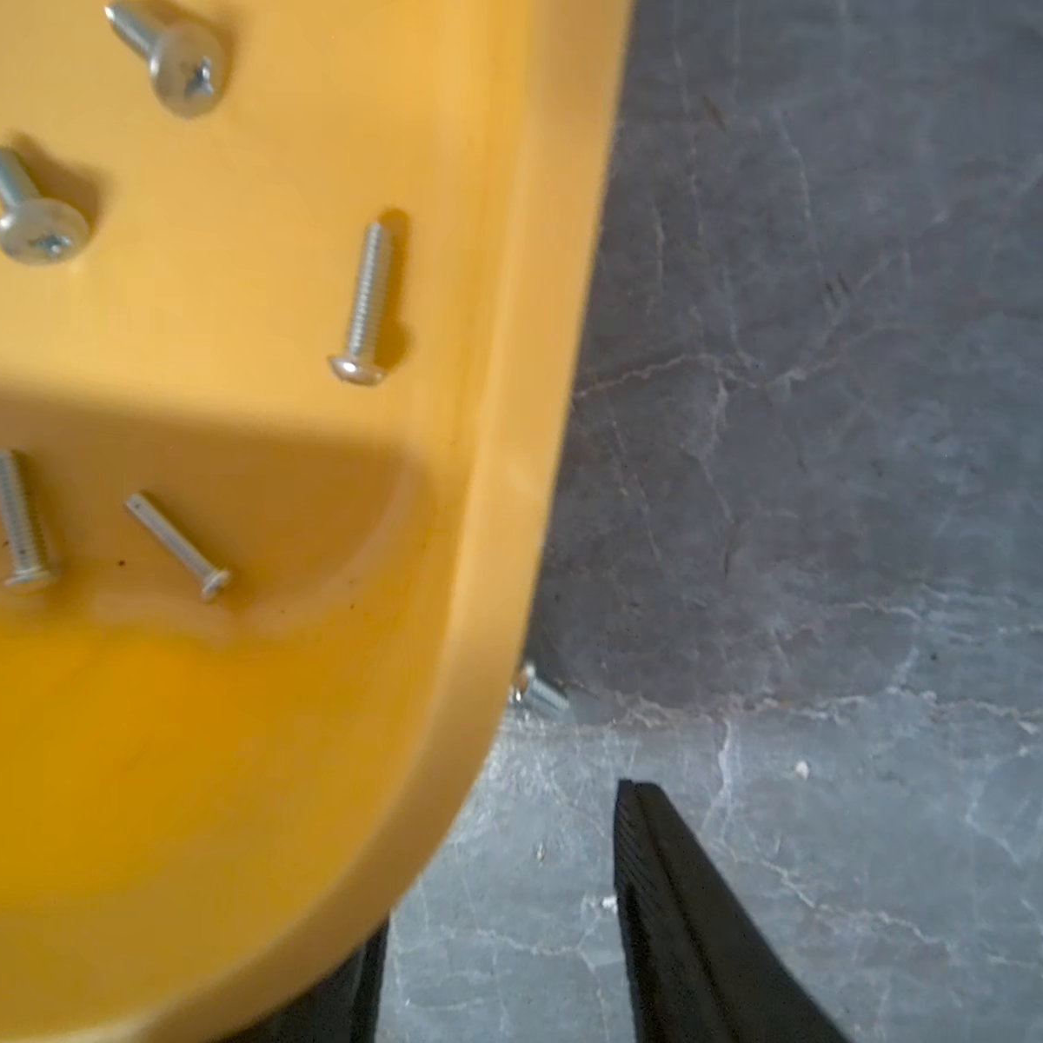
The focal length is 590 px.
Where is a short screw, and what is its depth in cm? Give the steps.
Pixel: (142, 508)
Opposite edges: (129, 497), (222, 591)
Span in the image = √((222 - 129)² + (591 - 497)²) = 132 px
True span ≈ 2.3 cm
Depth = focal length · true span / span in the image = 590 · 2.3 / 132 = 10.3 cm
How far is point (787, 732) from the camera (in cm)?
11.9
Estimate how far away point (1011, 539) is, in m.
0.111
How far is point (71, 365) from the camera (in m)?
0.101
